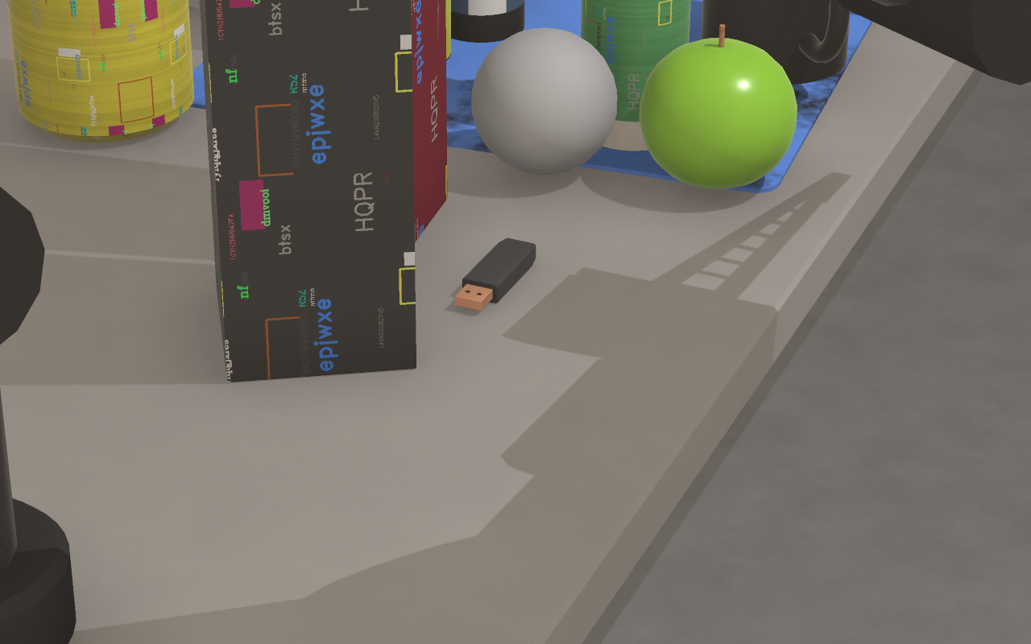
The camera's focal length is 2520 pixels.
Question: How much larger is the depth of the point at 451,33 than that of the USB stick at 496,274? A rough figure will do.
Answer: Roughly 238 millimeters

Question: Is the point at 714,77 nearer than 2000 millimeters to the camera or not? Write 1 for yes and 0 for no.
Answer: 1

Question: Distance of the ball at 544,101 from the lens? A rough figure will do.
Answer: Roughly 1115 millimeters

